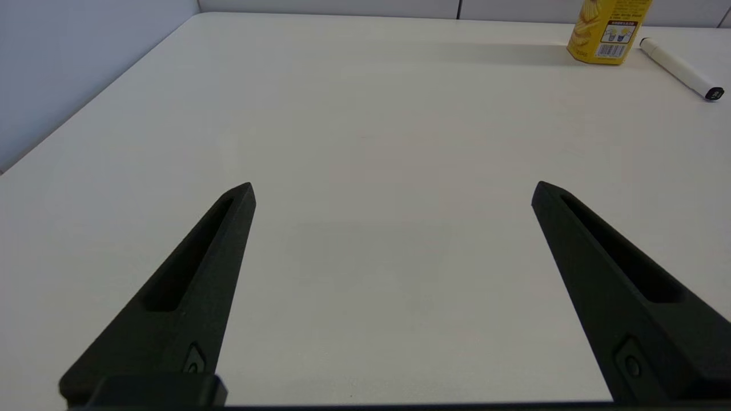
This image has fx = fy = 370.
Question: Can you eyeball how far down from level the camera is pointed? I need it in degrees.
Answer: 42 deg.

